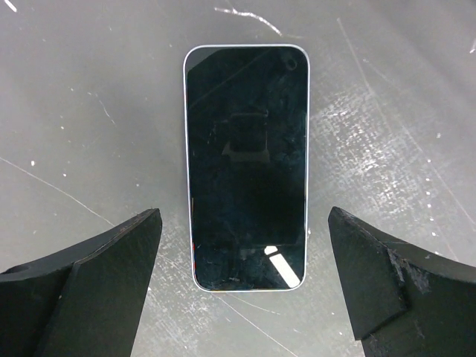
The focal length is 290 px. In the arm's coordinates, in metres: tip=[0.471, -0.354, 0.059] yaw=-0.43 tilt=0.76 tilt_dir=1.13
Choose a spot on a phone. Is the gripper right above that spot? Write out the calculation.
Phone: at (247, 148)
Going straight down, the gripper lands at: (244, 205)
Error right in the picture ≈ 0.002 m
Error up in the picture ≈ 0.035 m
Picture right, in the arm's axes = (cos(yaw), sin(yaw)) = (cos(-0.43), sin(-0.43)) = (0.909, -0.417)
Picture up, in the arm's axes = (-sin(yaw), cos(yaw)) = (0.417, 0.909)
Move = error right × picture right + error up × picture up = 0.002 × (0.909, -0.417) + 0.035 × (0.417, 0.909) = (0.016, 0.031) m
Goal = tip + move = (0.471, -0.354) + (0.016, 0.031) = (0.487, -0.323) m
Distance to move = √(0.016² + 0.031²) = 0.035 m
Lined up (within 0.02 m)? 0.035 ≥ 0.02, so no
